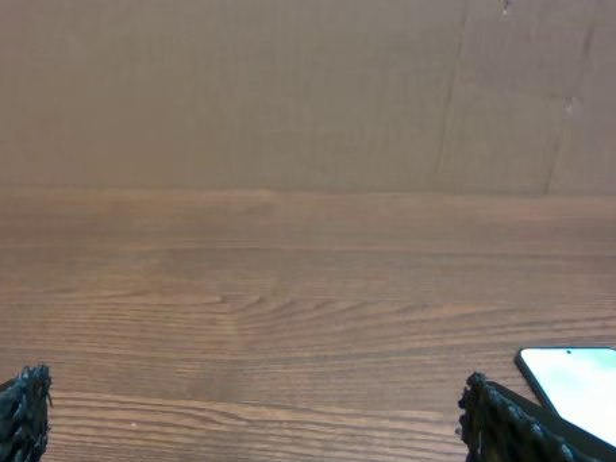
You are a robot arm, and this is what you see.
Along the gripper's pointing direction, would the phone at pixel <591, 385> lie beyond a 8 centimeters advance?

Yep

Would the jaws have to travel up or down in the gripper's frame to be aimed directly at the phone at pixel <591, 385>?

down

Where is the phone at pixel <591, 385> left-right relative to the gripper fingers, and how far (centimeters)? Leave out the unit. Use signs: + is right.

+22.7

